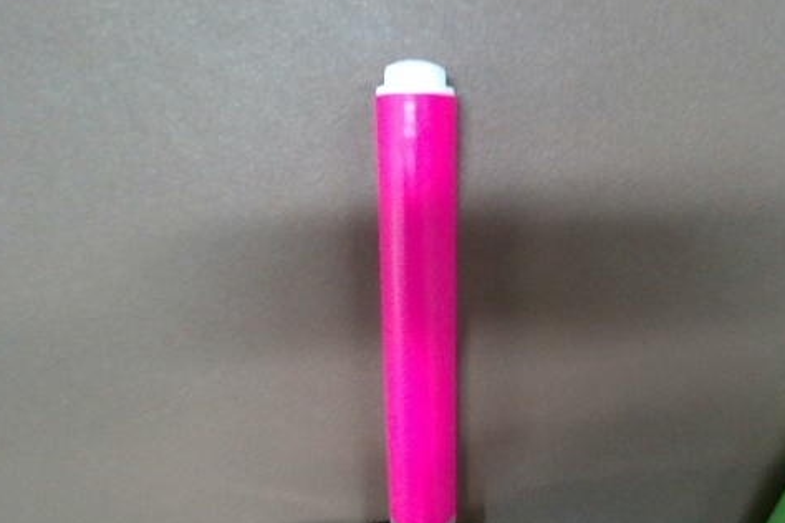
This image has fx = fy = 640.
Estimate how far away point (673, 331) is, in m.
0.14
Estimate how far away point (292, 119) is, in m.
0.13
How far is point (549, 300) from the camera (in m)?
0.14
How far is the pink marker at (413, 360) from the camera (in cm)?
12.6
